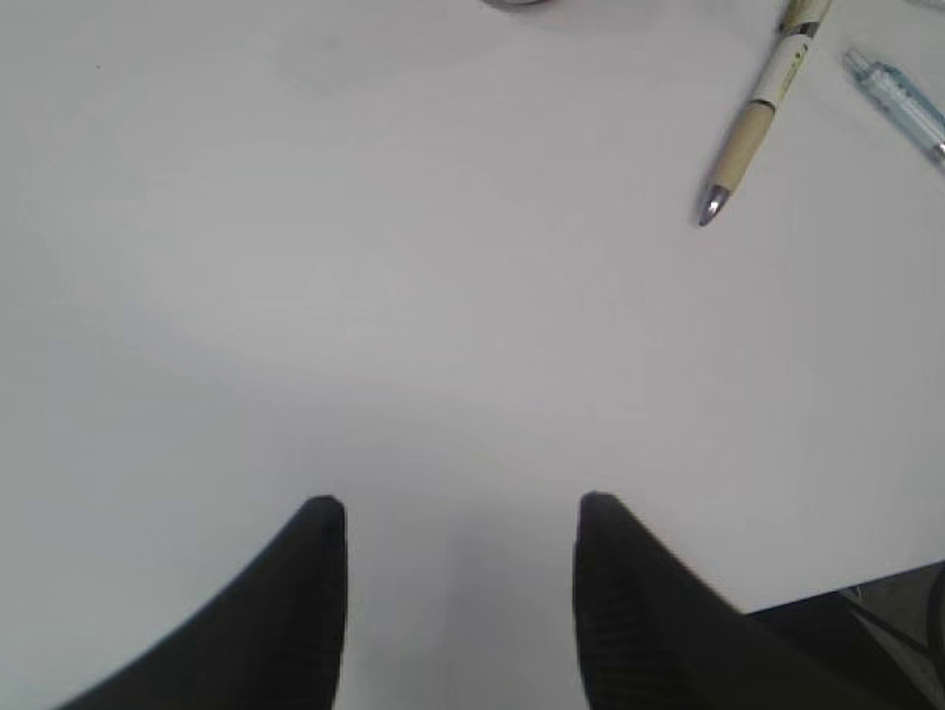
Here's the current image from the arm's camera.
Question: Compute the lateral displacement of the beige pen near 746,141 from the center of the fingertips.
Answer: 4.6 inches right.

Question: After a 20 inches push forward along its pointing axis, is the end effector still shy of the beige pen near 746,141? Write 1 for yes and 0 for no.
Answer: 0

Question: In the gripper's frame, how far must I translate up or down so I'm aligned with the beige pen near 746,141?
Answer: 1.5 inches up.

